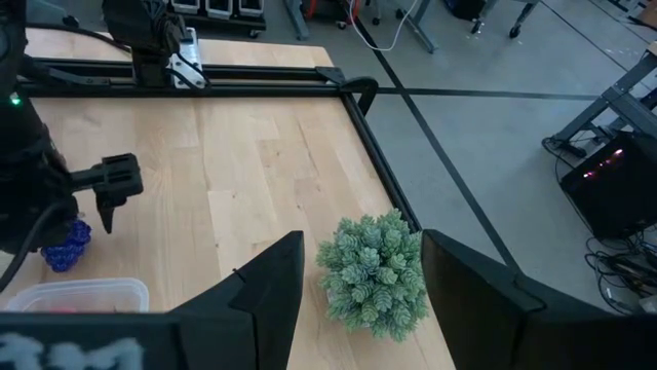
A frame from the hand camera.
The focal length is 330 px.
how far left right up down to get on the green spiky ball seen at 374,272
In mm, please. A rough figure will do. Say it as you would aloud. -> thirty-eight millimetres to the right, one hundred sixty-one millimetres down
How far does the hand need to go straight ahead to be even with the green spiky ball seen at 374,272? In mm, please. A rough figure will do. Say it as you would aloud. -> two hundred thirteen millimetres
